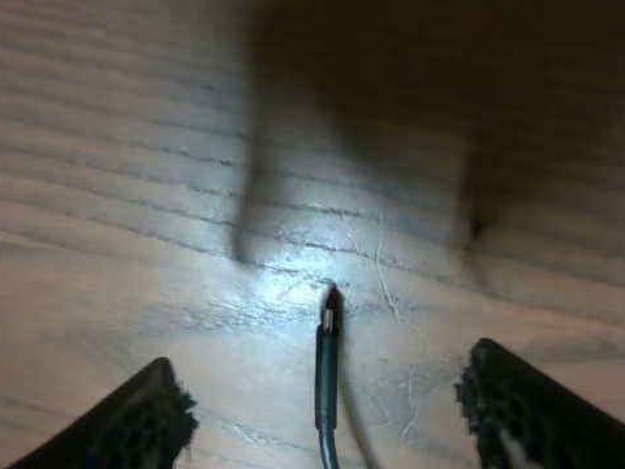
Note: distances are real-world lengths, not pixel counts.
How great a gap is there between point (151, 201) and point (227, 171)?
0.94 inches

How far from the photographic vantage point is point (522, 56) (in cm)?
9.3

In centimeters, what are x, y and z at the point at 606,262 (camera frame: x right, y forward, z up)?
(7.9, 11.3, -0.8)

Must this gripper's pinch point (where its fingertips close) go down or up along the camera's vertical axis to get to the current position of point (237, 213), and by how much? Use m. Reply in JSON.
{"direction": "up", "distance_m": 0.040}

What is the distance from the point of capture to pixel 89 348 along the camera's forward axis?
0.467ft

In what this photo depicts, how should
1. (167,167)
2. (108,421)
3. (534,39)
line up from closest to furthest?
1. (108,421)
2. (534,39)
3. (167,167)

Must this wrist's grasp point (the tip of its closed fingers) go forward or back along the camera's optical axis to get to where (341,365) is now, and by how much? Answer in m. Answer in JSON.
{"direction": "forward", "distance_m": 0.041}

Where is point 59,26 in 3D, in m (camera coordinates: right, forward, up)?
(-0.060, 0.099, 0.049)

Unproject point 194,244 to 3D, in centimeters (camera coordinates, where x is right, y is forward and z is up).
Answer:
(-3.4, 12.1, -0.3)

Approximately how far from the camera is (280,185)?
0.111 metres

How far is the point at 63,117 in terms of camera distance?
0.108m

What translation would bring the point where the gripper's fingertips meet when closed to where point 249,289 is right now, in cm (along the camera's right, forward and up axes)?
(-1.8, 3.1, 1.8)

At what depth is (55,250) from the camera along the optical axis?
4.98 inches

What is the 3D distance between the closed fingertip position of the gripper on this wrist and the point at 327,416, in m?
0.044

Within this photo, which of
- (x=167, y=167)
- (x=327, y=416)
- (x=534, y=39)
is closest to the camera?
(x=534, y=39)

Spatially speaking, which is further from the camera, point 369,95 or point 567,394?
point 369,95

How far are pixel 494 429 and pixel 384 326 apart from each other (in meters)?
0.044

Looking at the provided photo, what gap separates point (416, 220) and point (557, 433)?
0.059 meters

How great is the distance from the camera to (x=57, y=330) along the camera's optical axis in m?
0.140

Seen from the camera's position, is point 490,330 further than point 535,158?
Yes

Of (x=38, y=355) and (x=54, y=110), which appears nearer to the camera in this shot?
(x=54, y=110)

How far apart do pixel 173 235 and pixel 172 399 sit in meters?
0.045

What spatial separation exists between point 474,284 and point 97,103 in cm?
11.2

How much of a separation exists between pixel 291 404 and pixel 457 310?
0.065 meters

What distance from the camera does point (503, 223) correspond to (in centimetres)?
11.0

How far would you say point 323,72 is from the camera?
0.322ft

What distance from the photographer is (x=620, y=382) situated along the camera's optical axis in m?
0.130
